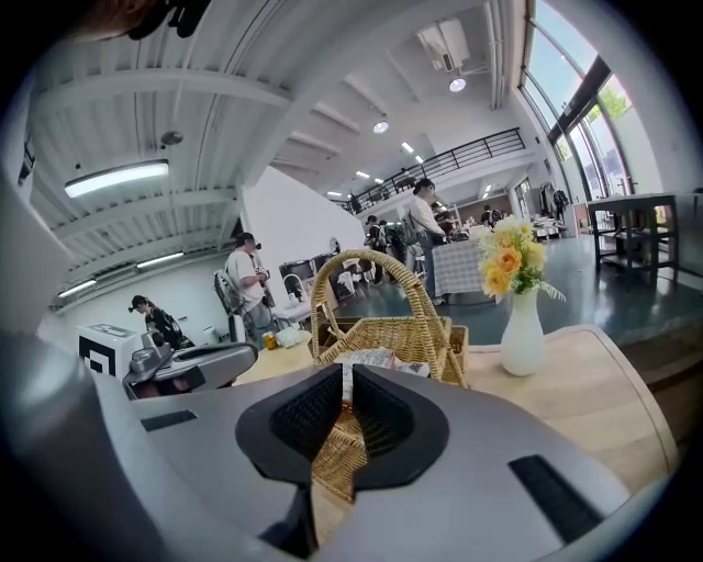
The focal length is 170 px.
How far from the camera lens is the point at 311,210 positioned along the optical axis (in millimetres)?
3549

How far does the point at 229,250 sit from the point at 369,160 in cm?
543.9

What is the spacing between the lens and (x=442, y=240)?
158.0cm

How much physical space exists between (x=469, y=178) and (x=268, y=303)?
603.9cm

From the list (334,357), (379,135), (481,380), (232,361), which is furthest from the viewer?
(379,135)

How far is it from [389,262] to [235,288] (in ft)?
5.488

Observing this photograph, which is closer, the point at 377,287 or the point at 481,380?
the point at 481,380

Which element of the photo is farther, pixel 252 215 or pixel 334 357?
pixel 252 215

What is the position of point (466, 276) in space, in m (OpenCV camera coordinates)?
(1.159, -0.065, 1.435)

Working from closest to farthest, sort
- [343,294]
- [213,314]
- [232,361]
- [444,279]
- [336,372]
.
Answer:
[336,372]
[232,361]
[444,279]
[343,294]
[213,314]

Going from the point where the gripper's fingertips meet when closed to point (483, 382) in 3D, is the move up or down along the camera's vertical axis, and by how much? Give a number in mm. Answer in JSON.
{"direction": "down", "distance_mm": 170}

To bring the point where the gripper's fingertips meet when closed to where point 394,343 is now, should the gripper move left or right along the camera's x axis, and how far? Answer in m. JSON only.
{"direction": "right", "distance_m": 0.080}

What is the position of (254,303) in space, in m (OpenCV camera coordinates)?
(-0.891, 0.198, 1.453)

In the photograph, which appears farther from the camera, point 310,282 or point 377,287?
point 377,287

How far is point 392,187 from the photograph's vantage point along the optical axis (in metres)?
5.427

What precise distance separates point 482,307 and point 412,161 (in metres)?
5.515

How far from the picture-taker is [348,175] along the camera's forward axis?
5713 mm

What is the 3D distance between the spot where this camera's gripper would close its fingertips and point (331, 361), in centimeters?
13.1

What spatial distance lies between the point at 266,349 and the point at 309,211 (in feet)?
10.871

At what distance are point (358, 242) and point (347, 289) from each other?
2466mm

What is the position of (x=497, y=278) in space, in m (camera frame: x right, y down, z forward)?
(0.222, -0.007, 0.200)

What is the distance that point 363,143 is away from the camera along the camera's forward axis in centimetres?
476.9

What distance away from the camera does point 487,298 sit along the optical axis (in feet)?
4.911

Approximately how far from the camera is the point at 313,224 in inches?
138.26

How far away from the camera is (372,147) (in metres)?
4.722

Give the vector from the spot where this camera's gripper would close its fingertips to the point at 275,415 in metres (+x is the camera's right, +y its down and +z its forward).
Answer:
(-0.021, -0.003, -0.056)

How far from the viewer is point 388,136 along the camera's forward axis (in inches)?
168.59
